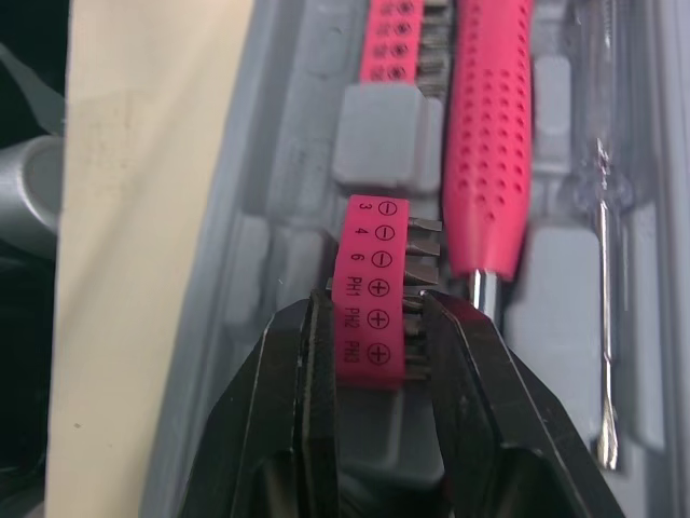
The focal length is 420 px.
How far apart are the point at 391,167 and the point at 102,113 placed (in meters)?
0.10

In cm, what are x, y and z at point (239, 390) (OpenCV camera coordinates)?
(-1.7, 2.0, 6.5)

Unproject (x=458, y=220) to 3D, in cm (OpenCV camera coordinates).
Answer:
(2.7, -1.0, 10.4)

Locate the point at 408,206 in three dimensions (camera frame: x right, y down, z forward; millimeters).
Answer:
(14, -13, 103)

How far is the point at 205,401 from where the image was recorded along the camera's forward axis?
3.81 inches

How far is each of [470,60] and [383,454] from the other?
102 mm

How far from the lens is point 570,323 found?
3.64 inches

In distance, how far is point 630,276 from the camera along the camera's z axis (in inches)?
3.71

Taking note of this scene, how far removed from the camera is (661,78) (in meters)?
0.10

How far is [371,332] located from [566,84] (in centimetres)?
8.5

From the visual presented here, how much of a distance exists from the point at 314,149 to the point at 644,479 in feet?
0.36

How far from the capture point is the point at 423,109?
0.11m

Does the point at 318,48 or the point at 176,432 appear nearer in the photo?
the point at 176,432

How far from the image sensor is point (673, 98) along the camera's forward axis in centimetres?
10.0

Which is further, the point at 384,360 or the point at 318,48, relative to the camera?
the point at 318,48

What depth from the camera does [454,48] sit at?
118 millimetres

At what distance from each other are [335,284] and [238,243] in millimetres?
29

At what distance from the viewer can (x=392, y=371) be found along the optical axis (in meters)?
0.09

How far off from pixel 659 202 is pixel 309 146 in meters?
0.09

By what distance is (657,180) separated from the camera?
97mm
